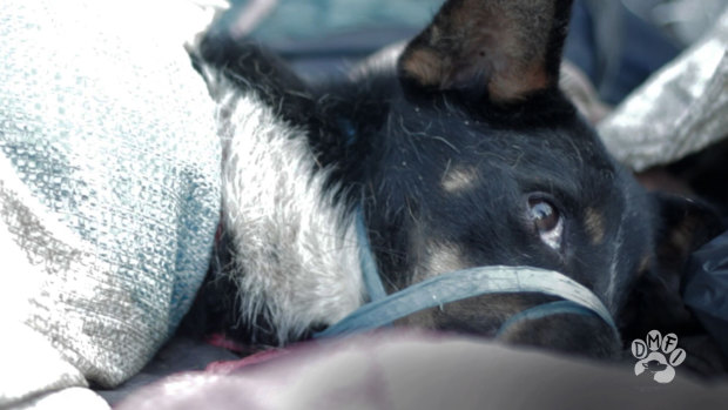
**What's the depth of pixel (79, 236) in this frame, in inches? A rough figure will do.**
17 in

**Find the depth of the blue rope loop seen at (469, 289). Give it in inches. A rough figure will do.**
19 in

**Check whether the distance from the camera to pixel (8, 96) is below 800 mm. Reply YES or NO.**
YES

